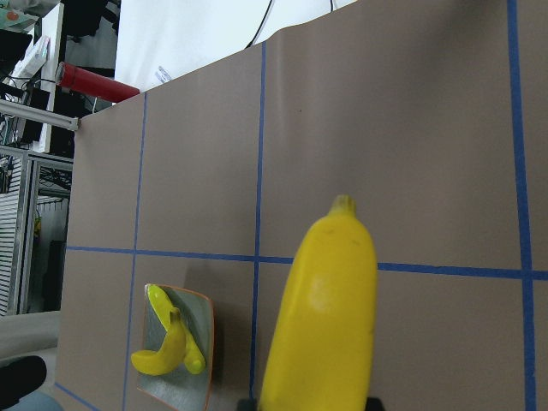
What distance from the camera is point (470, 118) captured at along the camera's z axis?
47.9 centimetres

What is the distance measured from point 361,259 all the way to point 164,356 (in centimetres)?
61.7

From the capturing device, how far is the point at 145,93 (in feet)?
3.254

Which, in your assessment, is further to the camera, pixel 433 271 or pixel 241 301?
pixel 241 301

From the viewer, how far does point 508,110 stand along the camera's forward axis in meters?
0.454

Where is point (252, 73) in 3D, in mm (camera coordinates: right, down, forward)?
(-42, -246, 743)

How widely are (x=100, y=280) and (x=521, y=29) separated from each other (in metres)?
1.038

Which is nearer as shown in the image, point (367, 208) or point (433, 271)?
point (433, 271)

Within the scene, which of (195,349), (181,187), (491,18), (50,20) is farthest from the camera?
(50,20)

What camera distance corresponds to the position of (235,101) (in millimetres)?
767

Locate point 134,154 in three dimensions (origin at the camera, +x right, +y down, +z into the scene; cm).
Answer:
(-35.4, -12.5, 99.8)

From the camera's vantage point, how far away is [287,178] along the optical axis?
661 mm

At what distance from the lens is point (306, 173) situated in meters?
0.636

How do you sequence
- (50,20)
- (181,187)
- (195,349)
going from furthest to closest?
(50,20) > (181,187) > (195,349)

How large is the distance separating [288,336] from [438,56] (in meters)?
0.490

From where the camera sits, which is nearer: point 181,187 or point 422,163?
point 422,163

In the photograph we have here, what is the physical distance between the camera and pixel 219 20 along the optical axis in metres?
0.993

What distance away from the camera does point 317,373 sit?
5.20 inches

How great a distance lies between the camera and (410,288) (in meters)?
0.507

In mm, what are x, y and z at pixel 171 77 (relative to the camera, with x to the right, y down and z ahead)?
(-288, -356, 1108)

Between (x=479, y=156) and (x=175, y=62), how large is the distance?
0.890 meters

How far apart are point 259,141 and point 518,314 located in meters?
0.469

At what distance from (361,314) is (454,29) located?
49.1 cm
